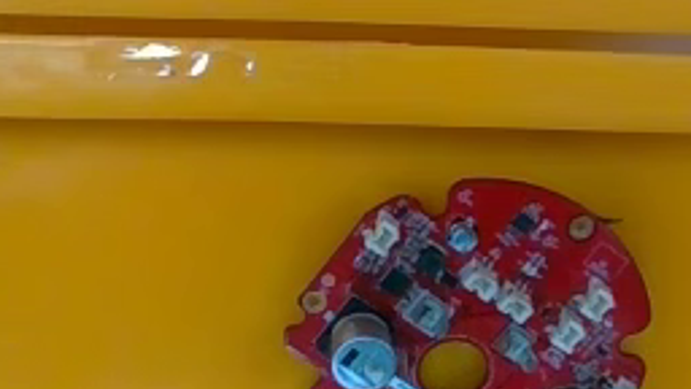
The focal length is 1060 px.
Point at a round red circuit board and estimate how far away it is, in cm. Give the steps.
Position in the image: (546, 298)
Endpoints: (290, 328), (624, 338)
Apparent span = sqrt((624 - 290)**2 + (338 - 328)**2) = 334 px
Actual span ~ 8.7 cm
Distance from the camera = focal length * actual span / apparent span = 1060 * 8.7 / 334 = 27.6 cm
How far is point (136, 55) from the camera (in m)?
0.194
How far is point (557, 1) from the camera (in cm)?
19.7
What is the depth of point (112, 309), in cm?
27.7
